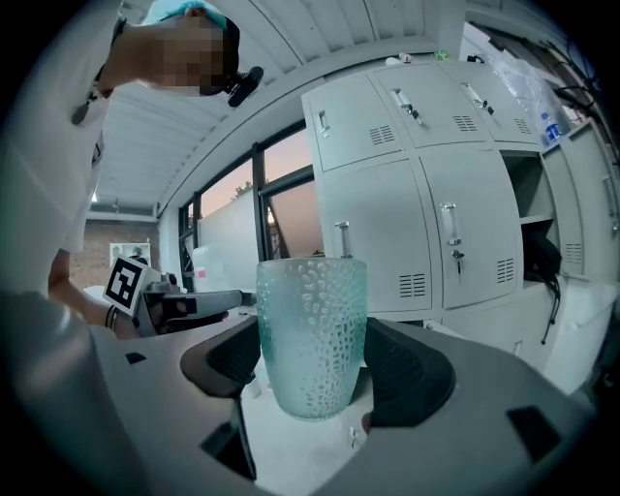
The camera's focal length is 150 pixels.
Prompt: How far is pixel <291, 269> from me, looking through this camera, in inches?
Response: 2.6 in

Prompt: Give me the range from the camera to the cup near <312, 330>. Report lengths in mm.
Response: 60 mm

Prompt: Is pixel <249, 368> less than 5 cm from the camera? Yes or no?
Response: no

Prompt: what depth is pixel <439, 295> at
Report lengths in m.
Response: 0.299 m

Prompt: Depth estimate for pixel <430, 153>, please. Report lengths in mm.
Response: 296 mm

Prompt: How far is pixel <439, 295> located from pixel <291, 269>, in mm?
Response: 435 mm

